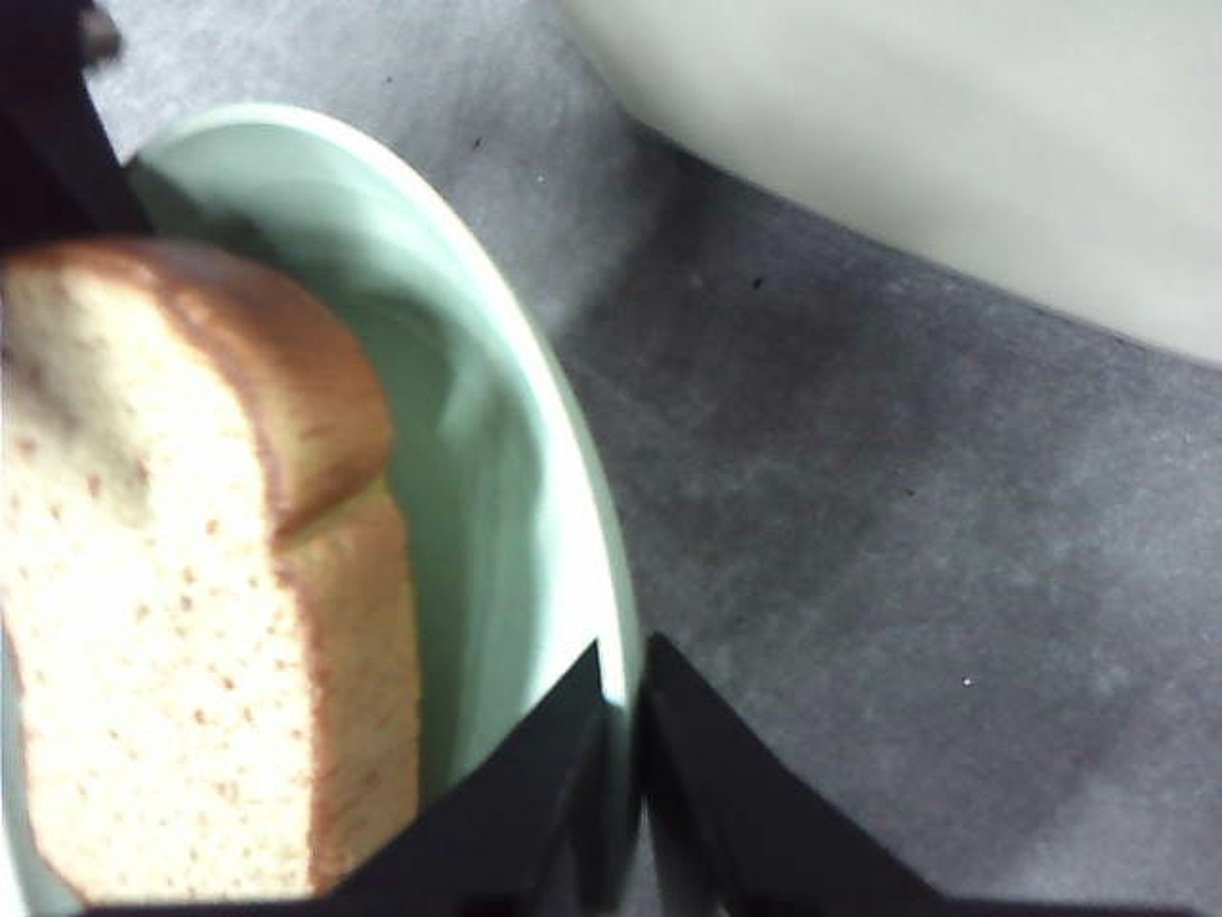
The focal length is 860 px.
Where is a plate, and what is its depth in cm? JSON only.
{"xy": [499, 482], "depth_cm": 12.2}
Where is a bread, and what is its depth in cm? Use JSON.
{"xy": [210, 616], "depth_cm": 12.1}
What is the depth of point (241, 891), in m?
0.129
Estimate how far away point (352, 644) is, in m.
0.116
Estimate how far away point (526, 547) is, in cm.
11.9
